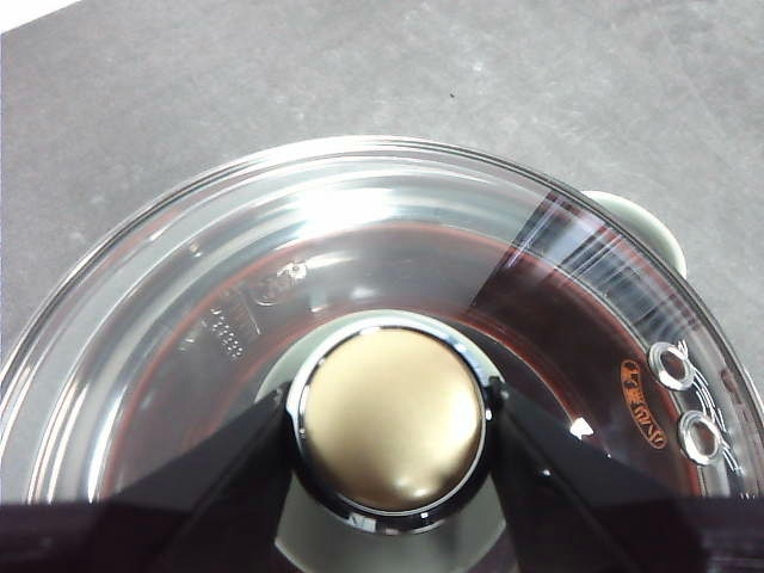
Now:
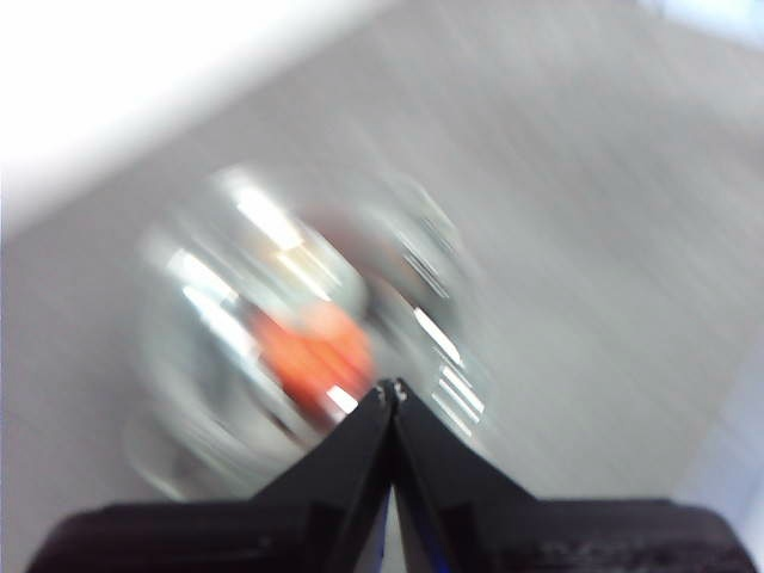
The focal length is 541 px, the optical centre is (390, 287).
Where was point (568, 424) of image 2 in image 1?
out of view
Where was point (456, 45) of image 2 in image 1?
out of view
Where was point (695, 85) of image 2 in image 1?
out of view
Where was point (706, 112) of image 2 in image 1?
out of view
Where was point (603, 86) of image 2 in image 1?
out of view
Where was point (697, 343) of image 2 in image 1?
out of view
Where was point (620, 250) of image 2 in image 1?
out of view
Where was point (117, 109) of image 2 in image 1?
out of view
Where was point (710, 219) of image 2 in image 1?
out of view
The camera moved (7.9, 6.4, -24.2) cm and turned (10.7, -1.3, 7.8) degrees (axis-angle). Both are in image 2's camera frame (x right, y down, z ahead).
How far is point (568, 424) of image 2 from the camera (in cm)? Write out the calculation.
Same point in image 1: out of view, so can't triangulate
Estimated depth ≈ 49.4 cm
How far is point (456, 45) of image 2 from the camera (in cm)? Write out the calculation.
Same point in image 1: out of view, so can't triangulate
Estimated depth ≈ 88.1 cm
